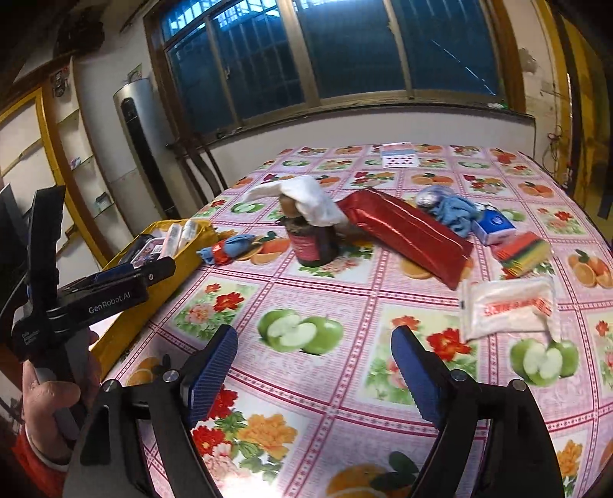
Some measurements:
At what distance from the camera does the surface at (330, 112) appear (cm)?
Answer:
123.3 centimeters
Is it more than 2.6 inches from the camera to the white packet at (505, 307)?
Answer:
Yes
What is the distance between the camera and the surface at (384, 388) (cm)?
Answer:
15.6 centimeters
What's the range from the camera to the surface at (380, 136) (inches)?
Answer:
48.1 inches
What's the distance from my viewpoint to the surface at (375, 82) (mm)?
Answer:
1098 millimeters
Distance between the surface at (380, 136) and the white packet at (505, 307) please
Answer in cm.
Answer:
135.1 centimeters
